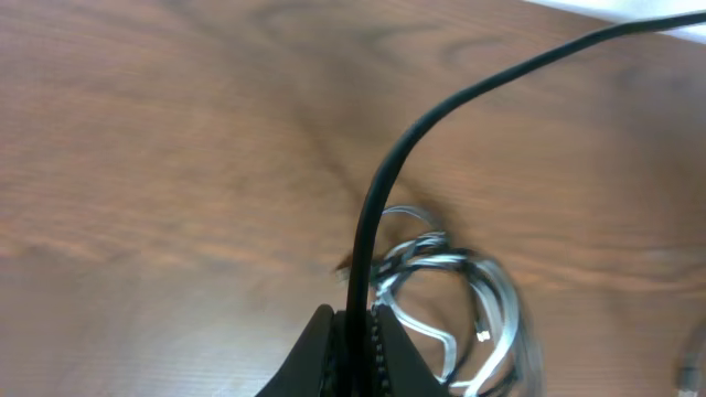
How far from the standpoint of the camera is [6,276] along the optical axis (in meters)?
0.277

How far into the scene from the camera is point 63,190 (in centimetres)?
29.6

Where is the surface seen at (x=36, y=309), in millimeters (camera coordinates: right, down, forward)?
(-249, 86, 277)

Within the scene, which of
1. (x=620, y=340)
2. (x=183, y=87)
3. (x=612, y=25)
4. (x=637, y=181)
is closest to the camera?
(x=183, y=87)

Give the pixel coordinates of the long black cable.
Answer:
[378, 199]

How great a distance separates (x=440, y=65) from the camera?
397 millimetres

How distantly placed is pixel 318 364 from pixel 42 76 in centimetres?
38.6

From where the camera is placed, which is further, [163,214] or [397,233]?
[397,233]

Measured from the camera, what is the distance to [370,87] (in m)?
0.373

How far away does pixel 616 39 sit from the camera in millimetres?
461

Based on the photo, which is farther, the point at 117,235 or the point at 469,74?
the point at 469,74

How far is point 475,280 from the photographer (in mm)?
358

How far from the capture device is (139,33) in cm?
33.3

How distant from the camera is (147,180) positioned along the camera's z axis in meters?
0.311

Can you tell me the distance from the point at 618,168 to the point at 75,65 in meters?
0.579

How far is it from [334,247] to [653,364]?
36.9cm

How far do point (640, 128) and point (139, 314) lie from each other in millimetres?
582

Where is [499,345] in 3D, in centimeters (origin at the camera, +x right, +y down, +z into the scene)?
(14.1, 14.4, 35.0)
